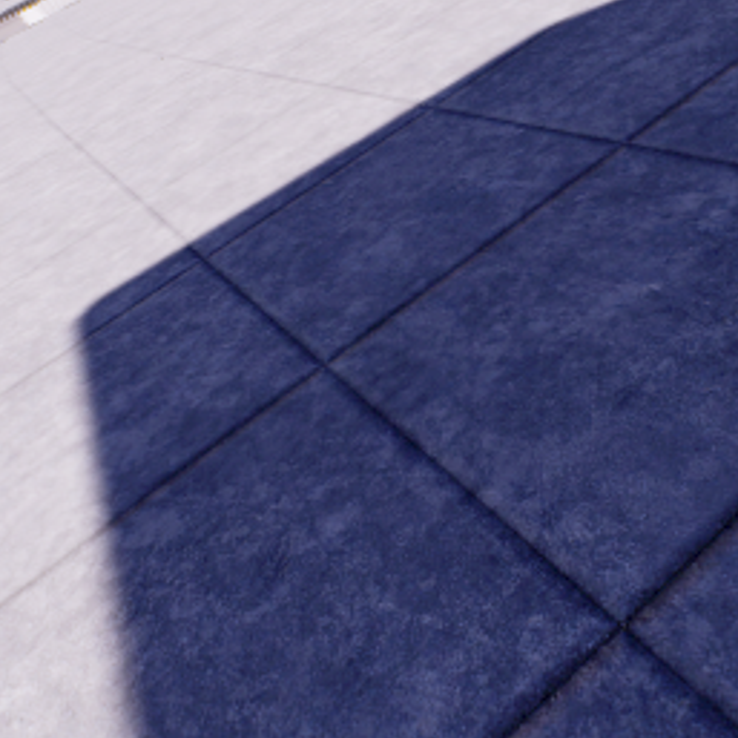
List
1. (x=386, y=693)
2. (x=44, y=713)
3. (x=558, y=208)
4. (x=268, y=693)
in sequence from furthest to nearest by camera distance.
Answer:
1. (x=558, y=208)
2. (x=44, y=713)
3. (x=268, y=693)
4. (x=386, y=693)

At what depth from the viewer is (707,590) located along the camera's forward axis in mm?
1594

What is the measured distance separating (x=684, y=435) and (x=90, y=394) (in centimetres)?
223

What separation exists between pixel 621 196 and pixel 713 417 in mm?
1055

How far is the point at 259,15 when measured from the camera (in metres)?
8.26

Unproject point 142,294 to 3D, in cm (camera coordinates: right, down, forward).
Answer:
(-95, -34, 396)

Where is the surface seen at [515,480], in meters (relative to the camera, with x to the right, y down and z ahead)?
(0.32, 0.23, 2.02)

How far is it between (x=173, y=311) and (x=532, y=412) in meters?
1.90

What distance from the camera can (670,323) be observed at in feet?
7.10

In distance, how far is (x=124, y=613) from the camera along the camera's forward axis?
2.33m

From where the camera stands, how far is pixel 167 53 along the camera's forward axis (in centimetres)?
887

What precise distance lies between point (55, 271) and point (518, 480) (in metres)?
3.44

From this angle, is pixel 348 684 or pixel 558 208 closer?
pixel 348 684

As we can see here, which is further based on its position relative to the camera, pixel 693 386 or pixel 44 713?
pixel 44 713

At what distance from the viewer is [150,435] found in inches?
117

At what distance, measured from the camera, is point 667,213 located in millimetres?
2529

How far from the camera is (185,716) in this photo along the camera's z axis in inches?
78.0

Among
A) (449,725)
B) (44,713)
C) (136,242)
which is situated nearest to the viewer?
(449,725)

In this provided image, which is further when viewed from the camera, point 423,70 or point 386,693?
point 423,70

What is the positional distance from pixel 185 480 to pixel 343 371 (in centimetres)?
53

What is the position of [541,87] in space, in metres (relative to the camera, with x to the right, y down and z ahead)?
(0.73, -1.19, 3.71)

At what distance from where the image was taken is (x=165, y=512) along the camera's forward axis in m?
2.58

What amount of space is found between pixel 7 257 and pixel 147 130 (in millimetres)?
1543
